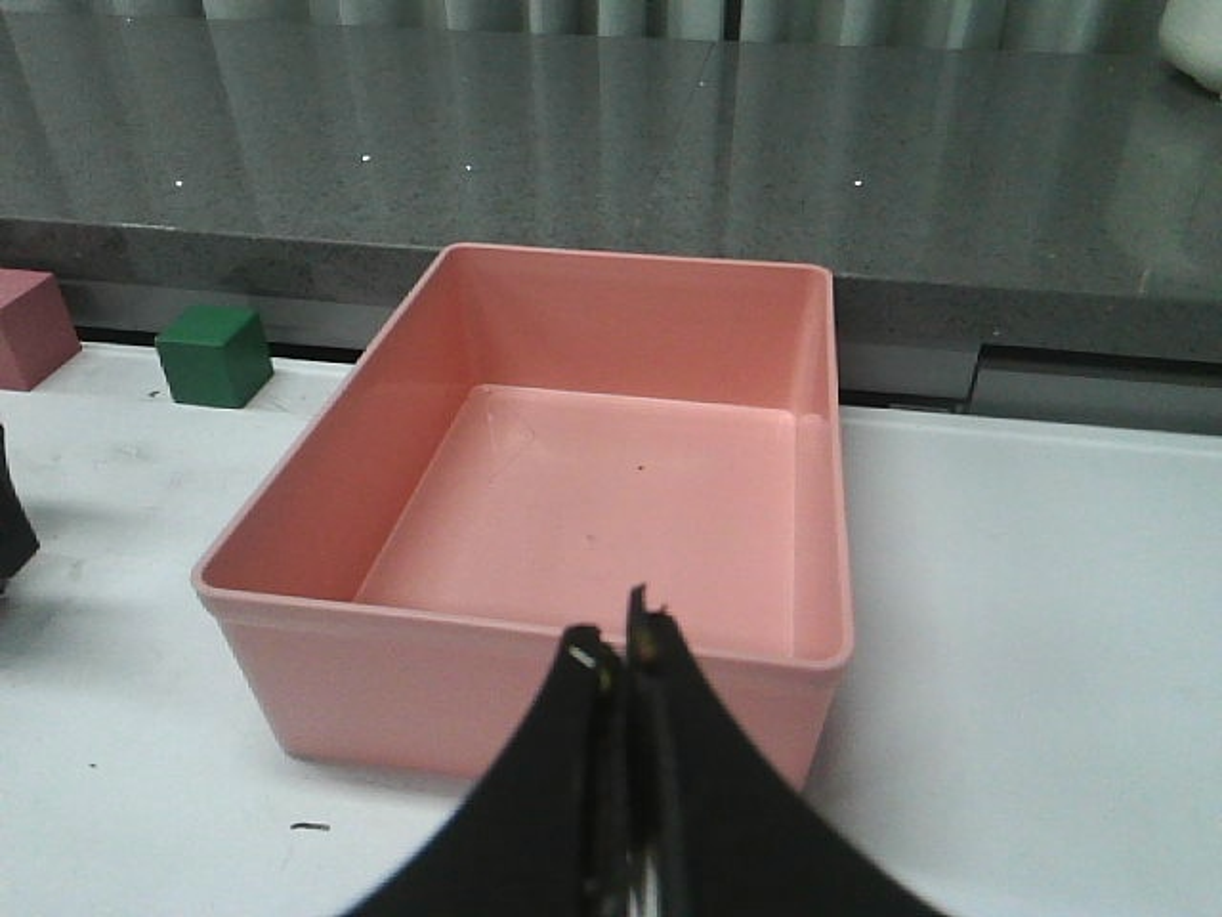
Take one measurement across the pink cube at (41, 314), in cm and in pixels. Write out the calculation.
Actual size ≈ 7.4 cm
Opposite edges: (41, 272), (41, 381)
Size in pixels = 381 - 272 = 109 px
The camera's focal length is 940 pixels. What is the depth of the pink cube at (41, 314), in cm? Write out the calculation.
Distance = focal length · actual size / size in pixels = 940 · 7.4 / 109 = 63.8 cm
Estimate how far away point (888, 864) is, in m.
0.363
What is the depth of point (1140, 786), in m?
0.390
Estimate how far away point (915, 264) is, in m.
0.588
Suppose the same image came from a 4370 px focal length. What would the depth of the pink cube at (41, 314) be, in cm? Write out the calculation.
Distance = focal length · actual size / size in pixels = 4370 · 7.4 / 109 = 296.7 cm
